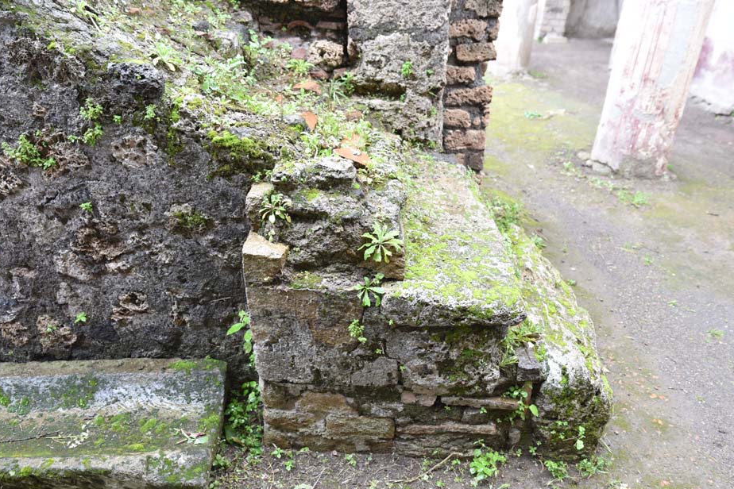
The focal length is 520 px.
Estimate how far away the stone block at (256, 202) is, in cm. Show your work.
Edge pixels: (268, 182), (251, 228)
Actual size ≈ 20.9 cm
Apparent size = sqrt((268 - 251)^2 + (228 - 182)^2) = 49 px
Distance from the camera = focal length * actual size / apparent size = 520 * 20.9 / 49 = 221.8 cm
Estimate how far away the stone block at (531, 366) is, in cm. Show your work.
Edge pixels: (531, 346), (532, 382)
Actual size ≈ 16.6 cm
Apparent size = sqrt((532 - 531)^2 + (382 - 346)^2) = 36 px
Distance from the camera = focal length * actual size / apparent size = 520 * 16.6 / 36 = 239.8 cm
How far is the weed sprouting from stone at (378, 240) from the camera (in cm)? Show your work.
Edge pixels: (359, 246), (403, 246)
Actual size ≈ 18.5 cm
Apparent size = 403 - 359 = 44 px
Distance from the camera = focal length * actual size / apparent size = 520 * 18.5 / 44 = 218.6 cm
